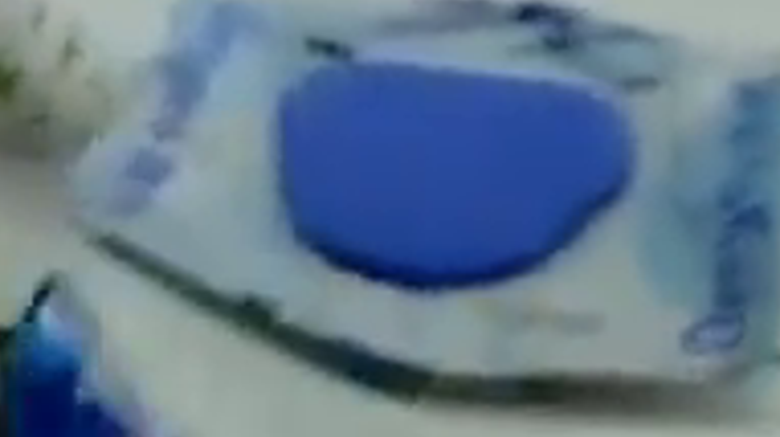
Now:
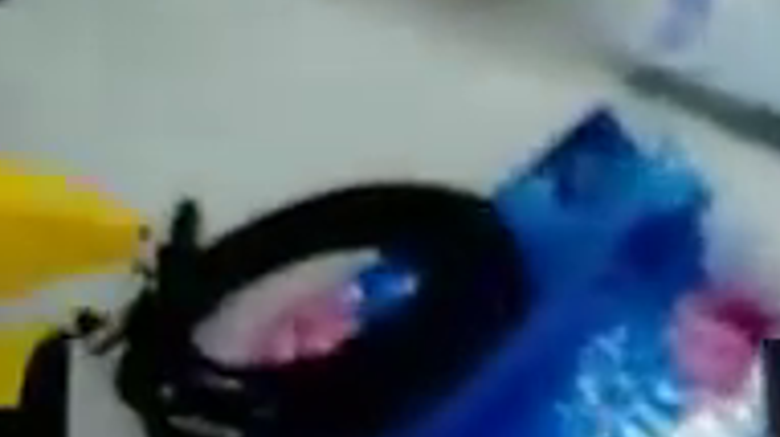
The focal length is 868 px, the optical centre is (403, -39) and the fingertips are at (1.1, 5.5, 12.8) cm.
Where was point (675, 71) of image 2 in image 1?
[128, 239]
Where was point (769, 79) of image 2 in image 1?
[203, 250]
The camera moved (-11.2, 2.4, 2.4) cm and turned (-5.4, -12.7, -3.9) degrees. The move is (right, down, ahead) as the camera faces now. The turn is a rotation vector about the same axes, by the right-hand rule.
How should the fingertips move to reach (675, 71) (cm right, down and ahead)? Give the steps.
In image 1: (128, 239)
Lens distortion: too large to triangulate
Estimated depth: about 23.9 cm
Right of the camera: about 7.8 cm
Down from the camera: about 3.1 cm
Offset = (right, down, depth) - fingertips = (7.8, 3.1, 23.9) - (1.1, 5.5, 12.8) = (6.7, -2.4, 11.1) cm
Would closing now pinch that exact spot? no
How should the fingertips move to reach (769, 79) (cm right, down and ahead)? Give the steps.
In image 1: (203, 250)
Lens distortion: too large to triangulate
Estimated depth: about 22.7 cm
Right of the camera: about 10.3 cm
Down from the camera: about 3.3 cm
Offset = (right, down, depth) - fingertips = (10.3, 3.3, 22.7) - (1.1, 5.5, 12.8) = (9.2, -2.2, 9.9) cm
Would closing now pinch that exact spot? no
